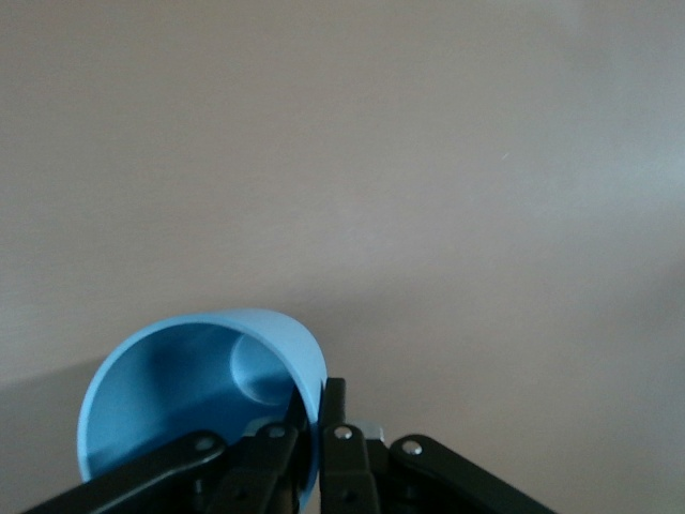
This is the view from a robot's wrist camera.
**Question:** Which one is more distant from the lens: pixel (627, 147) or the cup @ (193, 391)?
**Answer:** pixel (627, 147)

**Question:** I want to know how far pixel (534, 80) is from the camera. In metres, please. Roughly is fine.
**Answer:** 0.46 metres

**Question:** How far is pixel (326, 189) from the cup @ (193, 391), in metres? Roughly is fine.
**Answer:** 0.18 metres

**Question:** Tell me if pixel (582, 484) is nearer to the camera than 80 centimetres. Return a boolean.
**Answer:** true

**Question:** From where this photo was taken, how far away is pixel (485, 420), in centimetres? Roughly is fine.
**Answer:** 35 centimetres

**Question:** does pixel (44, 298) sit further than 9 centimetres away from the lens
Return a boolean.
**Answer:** true

